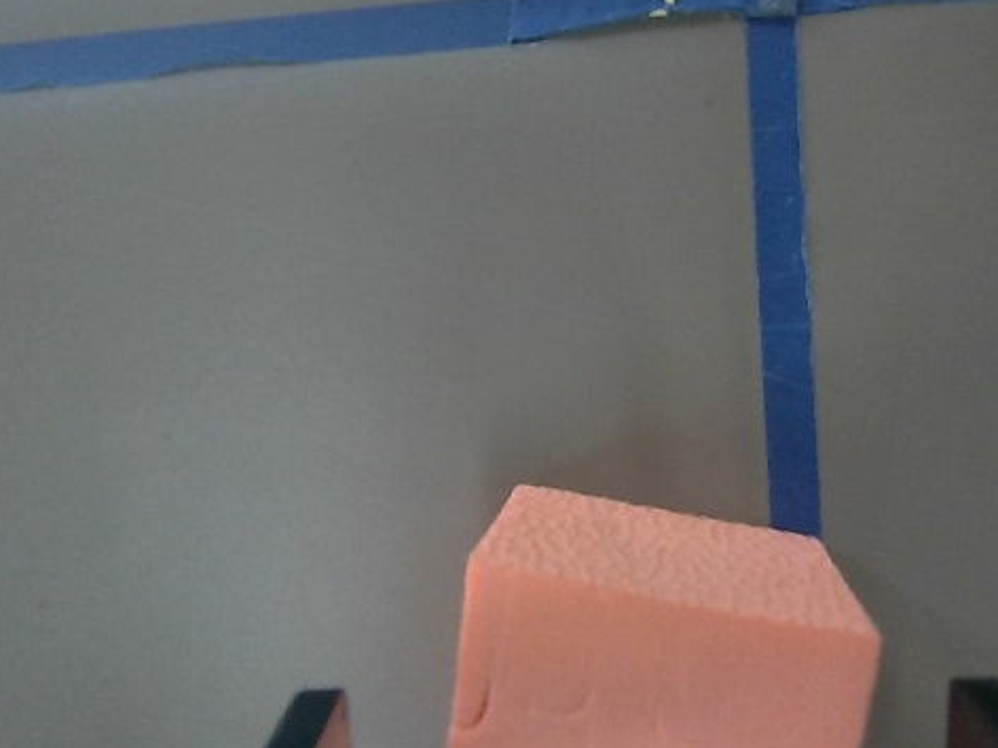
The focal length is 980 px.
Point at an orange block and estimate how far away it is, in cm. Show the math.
Location: (664, 668)
Edges: (460, 669), (863, 730)
Span in the image = √((863 - 460)² + (730 - 669)²) = 408 px
Actual span ≈ 5.5 cm
Distance = focal length · actual span / span in the image = 980 · 5.5 / 408 = 13.2 cm
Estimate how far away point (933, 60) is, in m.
0.185
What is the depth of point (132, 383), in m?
0.200
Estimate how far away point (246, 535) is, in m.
0.200
